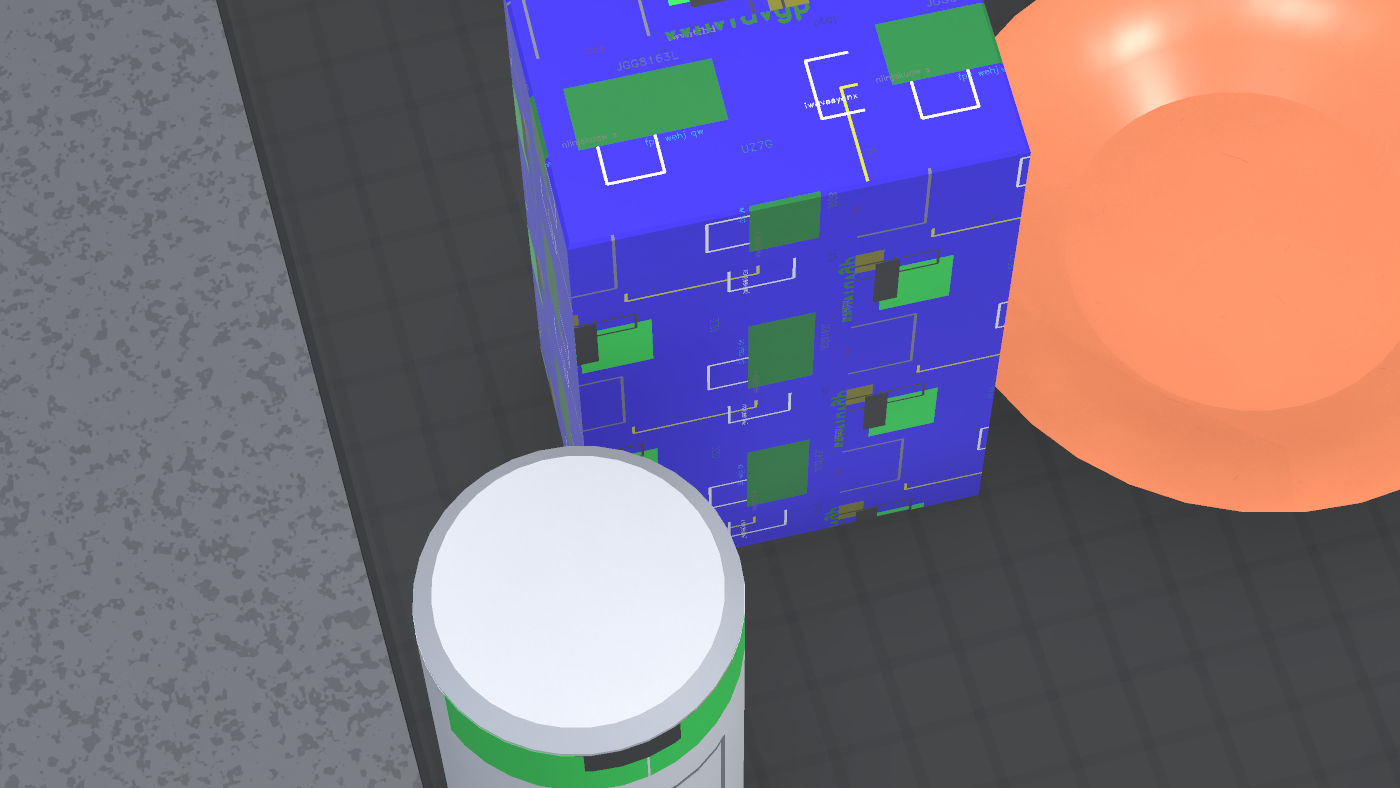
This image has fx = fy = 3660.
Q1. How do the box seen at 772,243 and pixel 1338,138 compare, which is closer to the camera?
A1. box seen at 772,243

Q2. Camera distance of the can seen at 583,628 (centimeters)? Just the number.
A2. 71.7

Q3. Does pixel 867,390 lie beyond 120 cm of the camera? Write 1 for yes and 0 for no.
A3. 0

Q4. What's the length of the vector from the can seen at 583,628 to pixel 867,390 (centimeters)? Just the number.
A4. 10.7

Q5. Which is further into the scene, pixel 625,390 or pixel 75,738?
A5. pixel 75,738

